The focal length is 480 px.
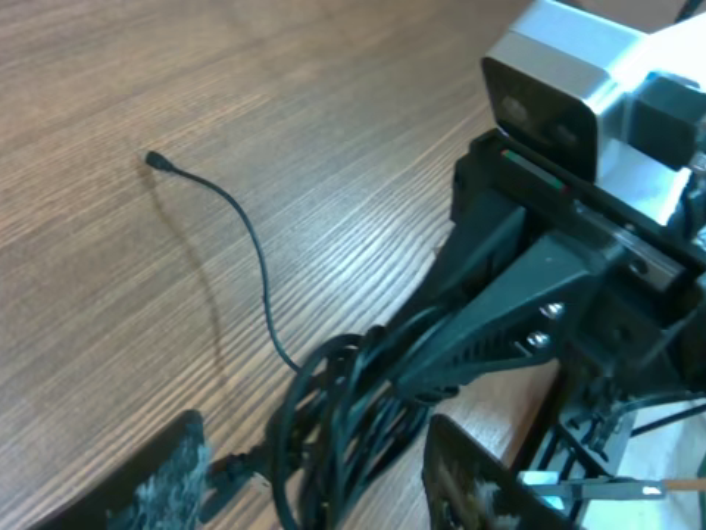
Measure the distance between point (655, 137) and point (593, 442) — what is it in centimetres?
32.2

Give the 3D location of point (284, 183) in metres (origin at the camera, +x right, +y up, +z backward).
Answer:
(-0.055, 0.065, -0.376)

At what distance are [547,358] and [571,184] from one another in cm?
6.9

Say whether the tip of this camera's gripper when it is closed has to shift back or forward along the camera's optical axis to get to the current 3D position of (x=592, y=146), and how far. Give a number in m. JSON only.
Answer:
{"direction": "forward", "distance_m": 0.044}

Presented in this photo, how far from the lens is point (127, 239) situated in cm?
30.3

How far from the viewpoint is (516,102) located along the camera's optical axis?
0.490 ft

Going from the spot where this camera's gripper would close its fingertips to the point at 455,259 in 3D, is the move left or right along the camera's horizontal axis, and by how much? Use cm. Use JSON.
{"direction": "right", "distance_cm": 4.4}

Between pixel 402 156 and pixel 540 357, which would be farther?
pixel 402 156

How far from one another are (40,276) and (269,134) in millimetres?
201

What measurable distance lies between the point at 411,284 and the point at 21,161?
29.3cm

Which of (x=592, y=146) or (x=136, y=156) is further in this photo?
(x=136, y=156)

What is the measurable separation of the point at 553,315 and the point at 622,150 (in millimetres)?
61

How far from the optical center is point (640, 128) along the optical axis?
130 millimetres

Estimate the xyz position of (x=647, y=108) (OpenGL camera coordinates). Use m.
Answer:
(0.073, 0.039, -0.123)

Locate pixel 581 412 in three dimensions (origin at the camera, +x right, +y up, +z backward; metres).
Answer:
(0.185, -0.120, -0.397)

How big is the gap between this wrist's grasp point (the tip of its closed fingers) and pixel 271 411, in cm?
22.4

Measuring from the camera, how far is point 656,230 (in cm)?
16.6

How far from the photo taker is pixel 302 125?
40.6 cm

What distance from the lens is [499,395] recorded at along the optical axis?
399 mm

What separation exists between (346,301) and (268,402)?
97 mm

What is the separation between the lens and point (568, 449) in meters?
0.389

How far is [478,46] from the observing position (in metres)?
0.578

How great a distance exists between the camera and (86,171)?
1.004 ft

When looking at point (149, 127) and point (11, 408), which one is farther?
point (149, 127)

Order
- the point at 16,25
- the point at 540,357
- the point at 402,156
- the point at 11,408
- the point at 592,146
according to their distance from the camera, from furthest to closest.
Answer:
1. the point at 402,156
2. the point at 16,25
3. the point at 11,408
4. the point at 540,357
5. the point at 592,146

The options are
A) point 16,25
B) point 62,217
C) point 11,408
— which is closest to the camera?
point 11,408

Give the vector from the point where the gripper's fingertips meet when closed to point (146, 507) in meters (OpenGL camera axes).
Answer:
(-0.020, 0.002, 0.034)
